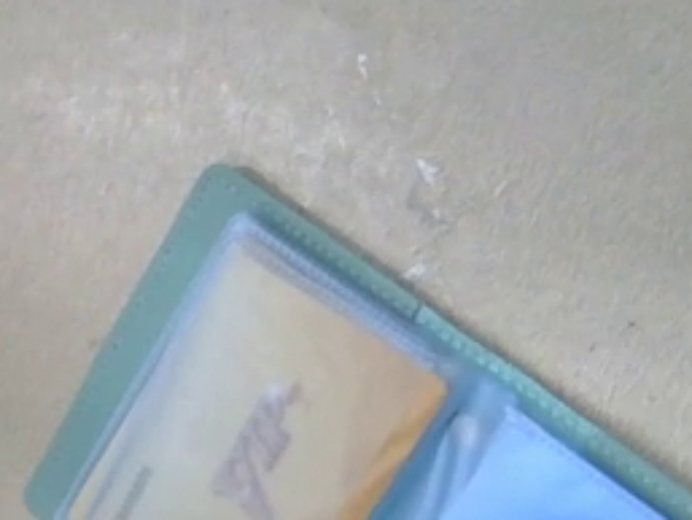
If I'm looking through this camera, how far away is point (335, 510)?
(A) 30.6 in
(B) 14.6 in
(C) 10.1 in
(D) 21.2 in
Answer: (C)
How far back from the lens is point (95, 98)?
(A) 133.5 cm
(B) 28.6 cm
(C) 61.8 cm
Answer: (B)
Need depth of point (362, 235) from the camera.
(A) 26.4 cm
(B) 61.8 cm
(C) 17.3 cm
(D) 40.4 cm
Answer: (A)
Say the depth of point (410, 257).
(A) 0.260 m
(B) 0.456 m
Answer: (A)
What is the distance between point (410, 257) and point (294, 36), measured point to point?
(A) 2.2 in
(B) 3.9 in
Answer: (A)
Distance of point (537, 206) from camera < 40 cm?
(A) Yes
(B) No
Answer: (A)
